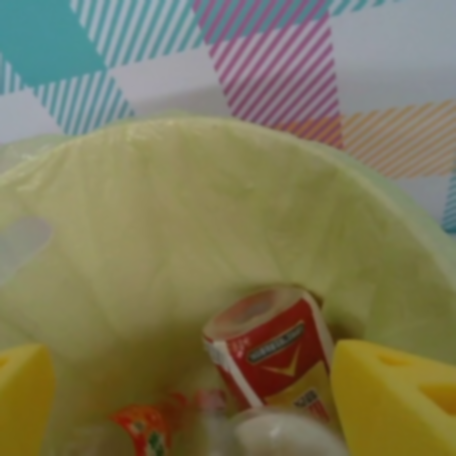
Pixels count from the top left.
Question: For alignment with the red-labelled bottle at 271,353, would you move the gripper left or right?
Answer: Right

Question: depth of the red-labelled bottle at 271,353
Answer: About 8.5 in

